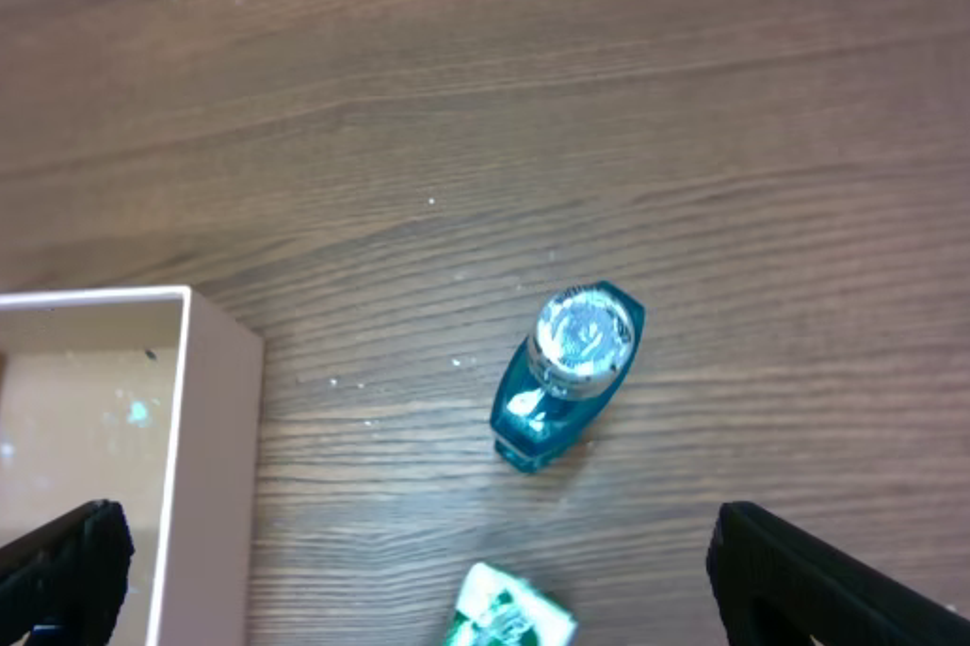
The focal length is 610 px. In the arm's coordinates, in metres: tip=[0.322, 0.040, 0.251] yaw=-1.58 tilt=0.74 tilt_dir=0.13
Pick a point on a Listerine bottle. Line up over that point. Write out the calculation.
Listerine bottle: pixel (573, 358)
Spot straight below the gripper: (471, 515)
Gap right in the image ≈ 0.038 m
Gap up in the image ≈ 0.047 m
Image right, in the arm's axes = (cos(yaw), sin(yaw)) = (cos(-1.58), sin(-1.58)) = (-0.009, -1.000)
Image up, in the arm's axes = (-sin(yaw), cos(yaw)) = (1.000, -0.009)
Move = gap right × image right + gap up × image up = 0.038 × (-0.009, -1.000) + 0.047 × (1.000, -0.009) = (0.047, -0.038) m
Goal = tip + move = (0.322, 0.040) + (0.047, -0.038) = (0.369, 0.002) m
Length of the move = √(0.047² + (-0.038)²) = 0.060 m
Lined up already (within 0.02 m)? 0.060 ≥ 0.02, so no
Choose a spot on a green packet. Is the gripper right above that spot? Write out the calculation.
Green packet: pixel (511, 622)
Spot straight below the gripper: (471, 515)
Gap right in the image ≈ 0.018 m
Gap up in the image ≈ -0.050 m
Image right, in the arm's axes = (cos(yaw), sin(yaw)) = (cos(-1.58), sin(-1.58)) = (-0.009, -1.000)
Image up, in the arm's axes = (-sin(yaw), cos(yaw)) = (1.000, -0.009)
Move = gap right × image right + gap up × image up = 0.018 × (-0.009, -1.000) + (-0.050) × (1.000, -0.009) = (-0.050, -0.018) m
Goal = tip + move = (0.322, 0.040) + (-0.050, -0.018) = (0.272, 0.022) m
Length of the move = √((-0.050)² + (-0.018)²) = 0.053 m
Lined up (within 0.02 m)? 0.053 ≥ 0.02, so no
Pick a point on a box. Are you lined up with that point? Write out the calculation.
Box: pixel (25, 405)
Spot straight below the gripper: (471, 515)
Gap right in the image ≈ -0.292 m
Gap up in the image ≈ 0.064 m
Image right, in the arm's axes = (cos(yaw), sin(yaw)) = (cos(-1.58), sin(-1.58)) = (-0.009, -1.000)
Image up, in the arm's axes = (-sin(yaw), cos(yaw)) = (1.000, -0.009)
Move = gap right × image right + gap up × image up = -0.292 × (-0.009, -1.000) + 0.064 × (1.000, -0.009) = (0.067, 0.291) m
Goal = tip + move = (0.322, 0.040) + (0.067, 0.291) = (0.389, 0.331) m
Length of the move = √(0.067² + 0.291²) = 0.299 m
Lined up (within 0.02 m)? 0.299 ≥ 0.02, so no
